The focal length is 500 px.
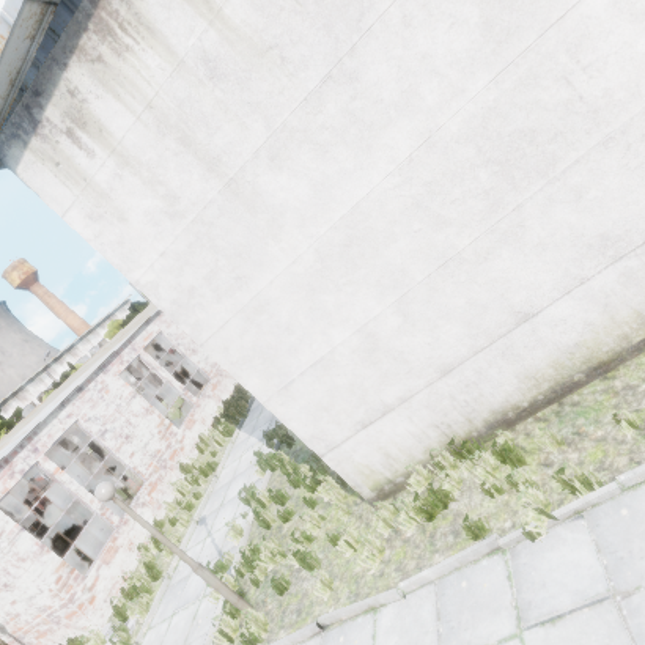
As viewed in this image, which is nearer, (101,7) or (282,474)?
(101,7)

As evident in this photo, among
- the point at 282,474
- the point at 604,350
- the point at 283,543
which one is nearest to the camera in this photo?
the point at 604,350

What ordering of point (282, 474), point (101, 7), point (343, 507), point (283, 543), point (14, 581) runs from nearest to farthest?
point (101, 7) < point (343, 507) < point (283, 543) < point (282, 474) < point (14, 581)

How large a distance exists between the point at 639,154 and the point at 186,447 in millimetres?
17605

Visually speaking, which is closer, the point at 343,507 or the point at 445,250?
the point at 445,250

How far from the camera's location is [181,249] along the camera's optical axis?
7.04 metres

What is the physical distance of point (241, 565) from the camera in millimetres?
10167

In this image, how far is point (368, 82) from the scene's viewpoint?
570 cm

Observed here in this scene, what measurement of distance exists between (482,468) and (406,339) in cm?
199

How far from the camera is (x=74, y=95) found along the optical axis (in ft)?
20.5

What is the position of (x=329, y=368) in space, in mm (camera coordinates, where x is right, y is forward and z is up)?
(92, 7562, -667)

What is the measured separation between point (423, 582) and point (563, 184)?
17.0ft

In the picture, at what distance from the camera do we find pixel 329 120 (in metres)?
5.95

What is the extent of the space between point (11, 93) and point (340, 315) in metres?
5.26

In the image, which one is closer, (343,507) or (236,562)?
(343,507)

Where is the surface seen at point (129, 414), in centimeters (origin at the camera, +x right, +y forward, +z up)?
(-702, 1831, -328)

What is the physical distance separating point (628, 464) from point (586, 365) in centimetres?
155

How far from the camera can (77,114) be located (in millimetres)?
6368

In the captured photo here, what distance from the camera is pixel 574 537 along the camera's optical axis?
5.57 meters

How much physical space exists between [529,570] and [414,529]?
2.08m

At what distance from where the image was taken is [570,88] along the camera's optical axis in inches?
214

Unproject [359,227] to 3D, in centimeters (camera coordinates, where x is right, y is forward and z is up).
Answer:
(47, 650, 126)

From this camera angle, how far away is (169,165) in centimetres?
651
